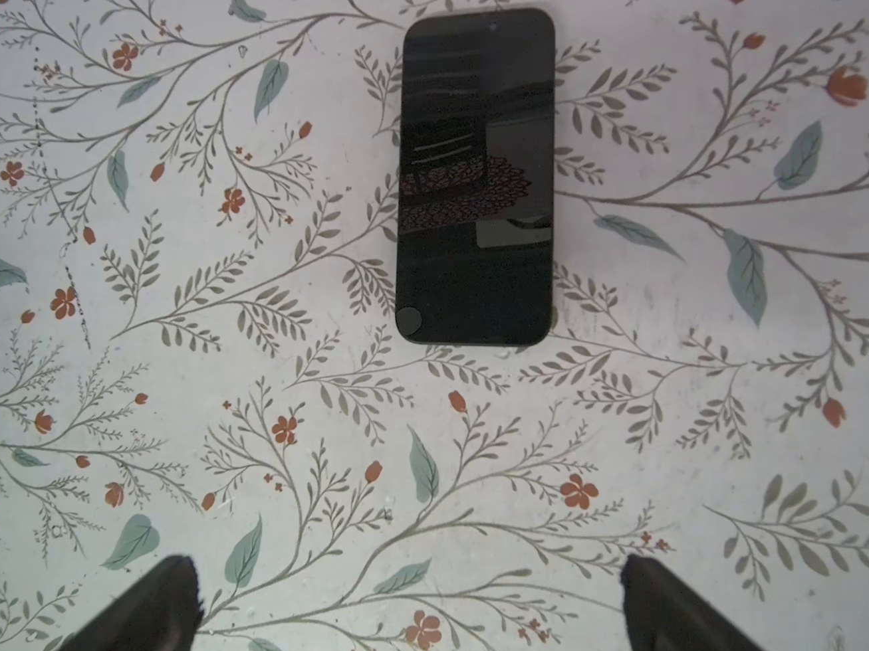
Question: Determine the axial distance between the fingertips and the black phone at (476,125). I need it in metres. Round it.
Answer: 0.17 m.

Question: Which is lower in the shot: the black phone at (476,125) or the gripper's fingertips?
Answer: In the shot, the gripper's fingertips appear lower than the black phone at (476,125).

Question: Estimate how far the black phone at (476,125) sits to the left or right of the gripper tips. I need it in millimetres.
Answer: My estimate is 29 mm to the right.

